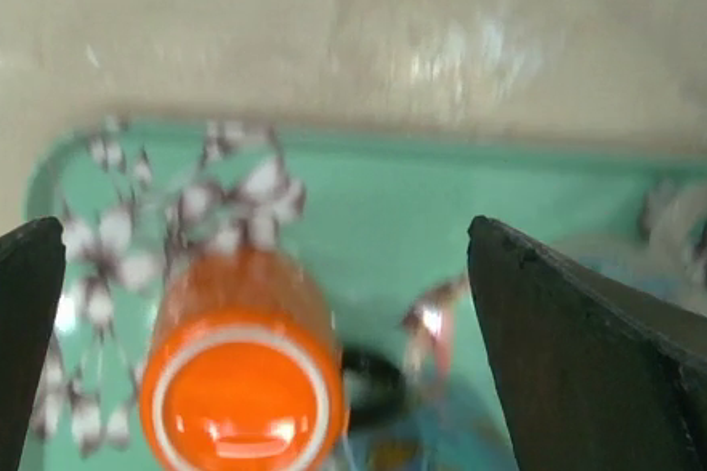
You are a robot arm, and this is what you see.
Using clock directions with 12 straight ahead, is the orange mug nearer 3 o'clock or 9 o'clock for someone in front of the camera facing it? 3 o'clock
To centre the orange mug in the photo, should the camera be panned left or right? Left
